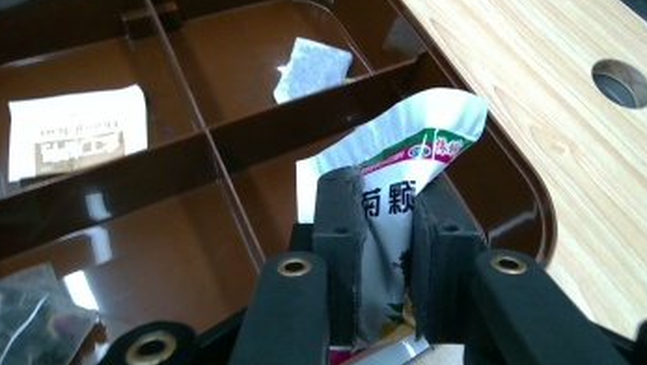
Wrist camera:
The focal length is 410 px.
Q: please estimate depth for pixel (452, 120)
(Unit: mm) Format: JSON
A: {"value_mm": 85}
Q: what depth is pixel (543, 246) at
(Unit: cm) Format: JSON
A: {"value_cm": 16.8}
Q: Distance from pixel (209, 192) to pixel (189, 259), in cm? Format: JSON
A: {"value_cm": 3.8}
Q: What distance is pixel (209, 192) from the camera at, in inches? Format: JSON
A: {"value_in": 9.0}
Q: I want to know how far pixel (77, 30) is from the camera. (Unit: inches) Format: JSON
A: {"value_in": 10.1}
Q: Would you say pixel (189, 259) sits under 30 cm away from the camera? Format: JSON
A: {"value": true}
